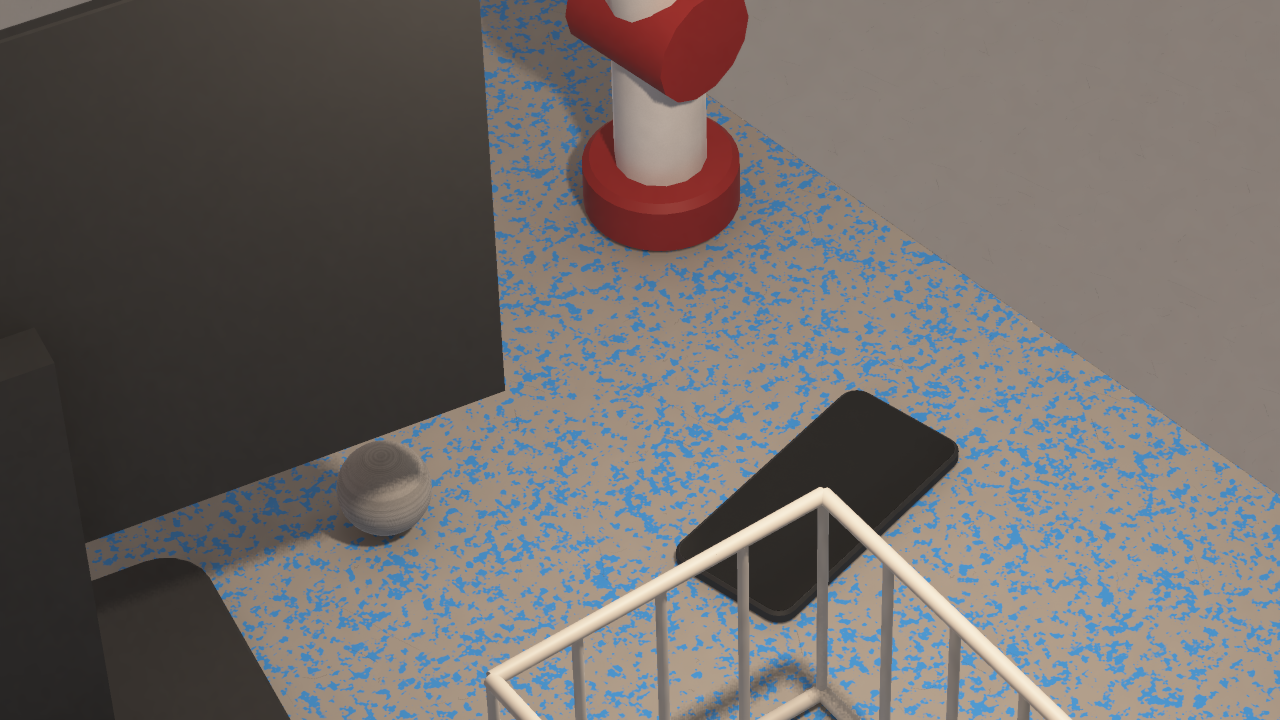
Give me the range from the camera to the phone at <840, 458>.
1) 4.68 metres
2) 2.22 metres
2

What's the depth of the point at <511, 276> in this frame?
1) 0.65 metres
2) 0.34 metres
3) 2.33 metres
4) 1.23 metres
3

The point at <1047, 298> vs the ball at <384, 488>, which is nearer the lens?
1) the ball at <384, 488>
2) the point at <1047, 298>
1

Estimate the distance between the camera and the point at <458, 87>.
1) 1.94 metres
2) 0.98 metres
1

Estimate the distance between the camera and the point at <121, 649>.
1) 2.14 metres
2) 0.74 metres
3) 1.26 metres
1

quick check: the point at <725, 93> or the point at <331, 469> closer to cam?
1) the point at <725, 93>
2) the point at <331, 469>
2

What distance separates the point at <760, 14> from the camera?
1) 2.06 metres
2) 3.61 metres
2

